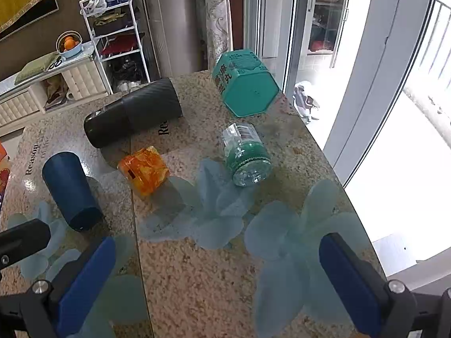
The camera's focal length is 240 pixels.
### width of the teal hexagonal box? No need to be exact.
To grasp the teal hexagonal box, the gripper must open about 4 inches.

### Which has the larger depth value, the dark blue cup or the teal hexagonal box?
As for the dark blue cup and the teal hexagonal box, the farther away is the teal hexagonal box.

